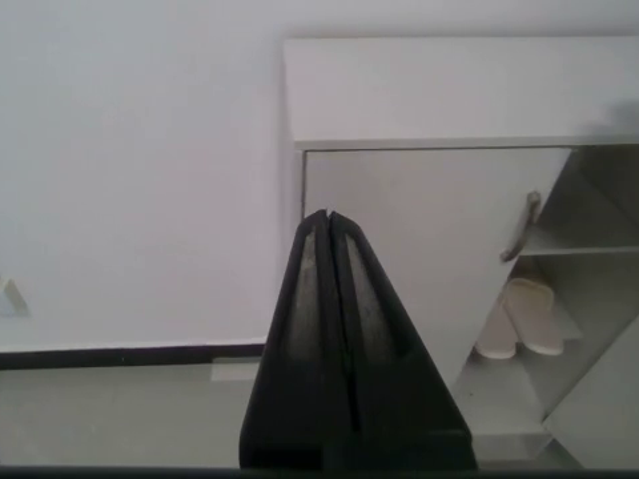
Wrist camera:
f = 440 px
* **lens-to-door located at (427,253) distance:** 0.462 m
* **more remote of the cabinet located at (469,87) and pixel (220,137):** pixel (220,137)
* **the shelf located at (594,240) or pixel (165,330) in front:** the shelf located at (594,240)
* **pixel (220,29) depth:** 0.553 m
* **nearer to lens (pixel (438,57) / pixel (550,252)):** pixel (438,57)
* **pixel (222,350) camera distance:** 1.005 m
